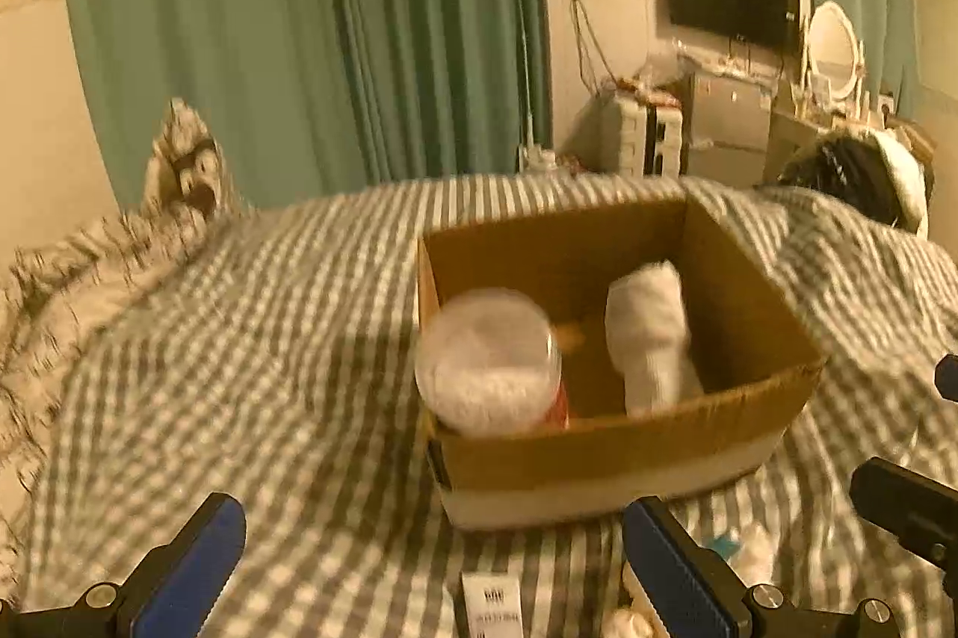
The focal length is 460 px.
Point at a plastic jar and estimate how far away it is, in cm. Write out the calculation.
Pixel: (489, 361)
Edge pixels: (486, 289), (490, 437)
Span in pixels = √((490 − 486)² + (437 − 289)²) = 148 px
Real span ≈ 6.7 cm
Distance = focal length × real span / span in pixels = 460 × 6.7 / 148 = 20.8 cm
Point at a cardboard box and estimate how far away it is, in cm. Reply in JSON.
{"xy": [608, 455], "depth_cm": 20.2}
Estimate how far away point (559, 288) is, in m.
0.361
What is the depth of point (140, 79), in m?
0.663
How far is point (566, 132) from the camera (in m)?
1.919
